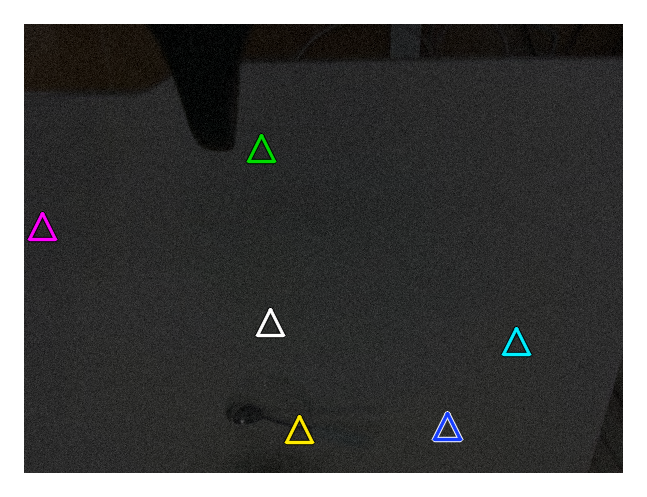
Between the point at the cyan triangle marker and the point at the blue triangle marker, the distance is 0.12 m.
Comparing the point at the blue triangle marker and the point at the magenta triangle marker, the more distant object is the point at the blue triangle marker.
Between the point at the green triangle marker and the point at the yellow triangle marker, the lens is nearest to the point at the green triangle marker.
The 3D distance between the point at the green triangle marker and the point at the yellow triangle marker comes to 0.31 m.
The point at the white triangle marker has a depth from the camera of 0.55 m.
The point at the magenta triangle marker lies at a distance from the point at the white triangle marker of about 0.22 m.
